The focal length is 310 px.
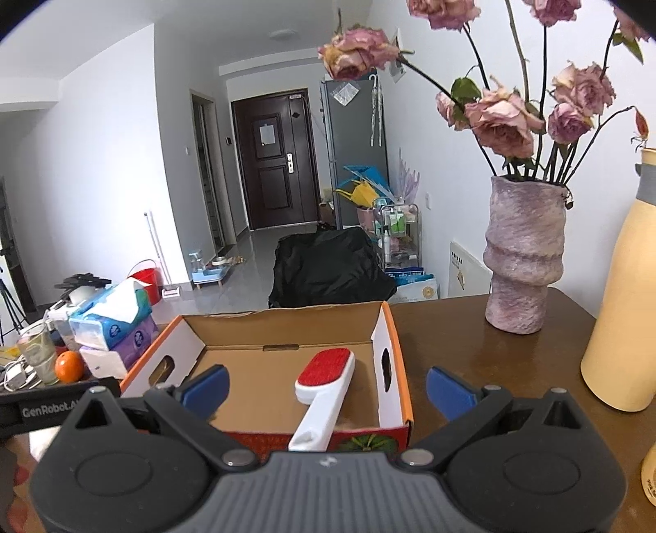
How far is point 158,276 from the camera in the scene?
8.706 ft

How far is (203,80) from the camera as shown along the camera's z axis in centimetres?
290.3

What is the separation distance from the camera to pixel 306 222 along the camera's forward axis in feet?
15.36

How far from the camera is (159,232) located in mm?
2480

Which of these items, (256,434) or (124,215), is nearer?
(256,434)

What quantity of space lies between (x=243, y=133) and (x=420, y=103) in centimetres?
345.2

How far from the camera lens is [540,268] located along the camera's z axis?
0.36m

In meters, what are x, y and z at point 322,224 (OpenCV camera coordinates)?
(-0.103, -1.003, 4.206)

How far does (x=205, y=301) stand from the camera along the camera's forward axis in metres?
2.51

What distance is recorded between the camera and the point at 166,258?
2599 mm

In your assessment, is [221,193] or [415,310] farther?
[221,193]

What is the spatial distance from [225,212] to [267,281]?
161.8 cm

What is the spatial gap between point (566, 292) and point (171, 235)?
112.57 inches

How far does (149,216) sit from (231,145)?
2.22 metres

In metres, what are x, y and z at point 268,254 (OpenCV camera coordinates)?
(-0.705, -0.479, 3.445)

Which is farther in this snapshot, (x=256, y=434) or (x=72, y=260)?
(x=72, y=260)

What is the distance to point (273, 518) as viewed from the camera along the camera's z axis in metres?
0.04
